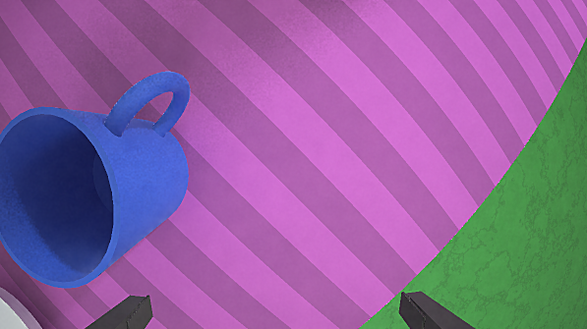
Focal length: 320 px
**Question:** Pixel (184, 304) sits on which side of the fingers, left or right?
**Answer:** left

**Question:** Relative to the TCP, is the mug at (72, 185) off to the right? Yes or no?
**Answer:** no

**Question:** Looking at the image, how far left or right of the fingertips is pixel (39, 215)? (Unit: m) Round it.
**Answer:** 0.13 meters to the left

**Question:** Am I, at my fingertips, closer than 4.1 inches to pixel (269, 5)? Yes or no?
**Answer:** no

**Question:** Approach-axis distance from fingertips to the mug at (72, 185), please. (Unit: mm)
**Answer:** 75 millimeters

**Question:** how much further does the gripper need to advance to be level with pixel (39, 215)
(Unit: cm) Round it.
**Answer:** 3 centimeters

